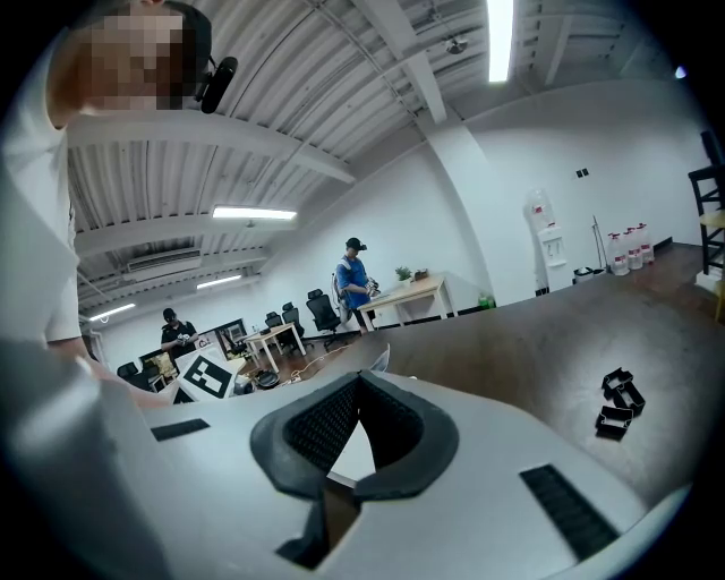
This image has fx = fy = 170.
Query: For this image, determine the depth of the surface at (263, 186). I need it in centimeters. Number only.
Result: 235.8
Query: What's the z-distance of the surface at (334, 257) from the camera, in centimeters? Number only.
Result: 347.9
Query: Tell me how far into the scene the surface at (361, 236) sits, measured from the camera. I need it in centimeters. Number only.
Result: 302.2
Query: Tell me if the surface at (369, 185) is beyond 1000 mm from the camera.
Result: yes
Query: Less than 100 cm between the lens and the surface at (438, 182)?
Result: no
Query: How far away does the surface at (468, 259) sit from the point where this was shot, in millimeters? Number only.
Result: 2178
